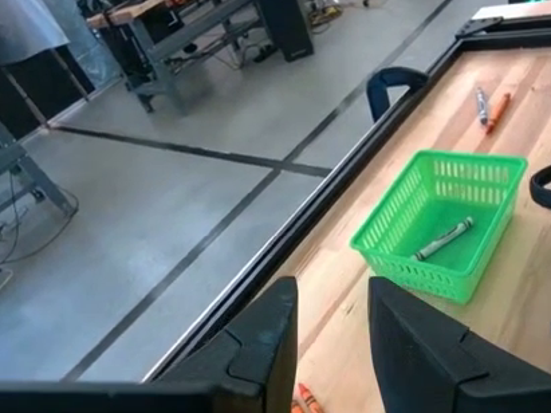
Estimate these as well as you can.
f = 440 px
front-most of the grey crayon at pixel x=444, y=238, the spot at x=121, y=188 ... The grey crayon at pixel x=444, y=238
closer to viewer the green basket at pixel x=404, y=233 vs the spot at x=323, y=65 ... The green basket at pixel x=404, y=233
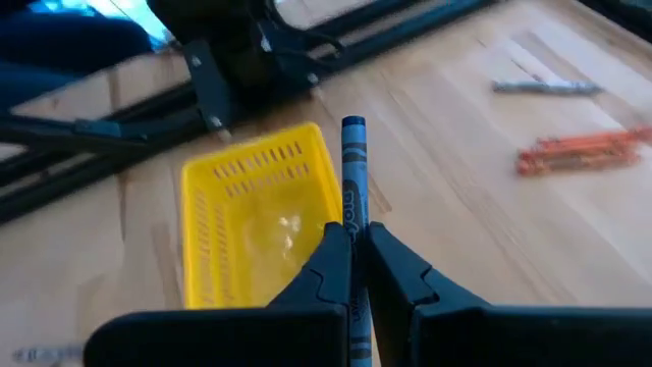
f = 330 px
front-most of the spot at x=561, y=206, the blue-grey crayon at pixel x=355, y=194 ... The blue-grey crayon at pixel x=355, y=194
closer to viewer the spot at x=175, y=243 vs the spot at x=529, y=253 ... The spot at x=529, y=253
